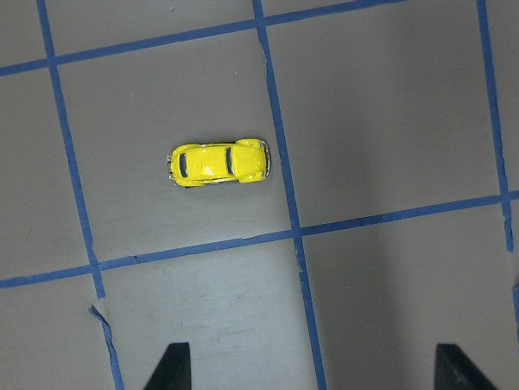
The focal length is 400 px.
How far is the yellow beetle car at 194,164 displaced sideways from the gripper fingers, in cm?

10.2 cm to the left.

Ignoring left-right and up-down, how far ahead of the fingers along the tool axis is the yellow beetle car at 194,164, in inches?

10.8 in.

